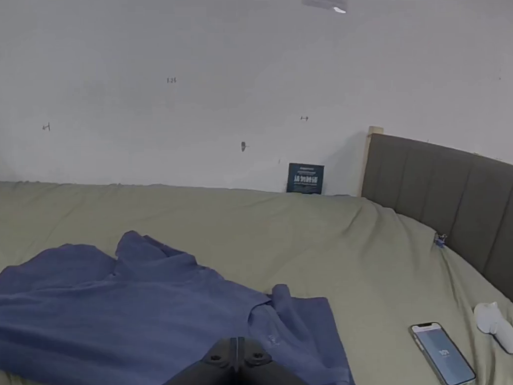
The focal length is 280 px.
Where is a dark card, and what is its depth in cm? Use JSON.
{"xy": [305, 176], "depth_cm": 132.0}
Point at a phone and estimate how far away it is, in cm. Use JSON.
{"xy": [441, 363], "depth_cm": 32.5}
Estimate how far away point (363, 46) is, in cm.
108.1
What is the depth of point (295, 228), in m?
0.757
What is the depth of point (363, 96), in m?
1.179
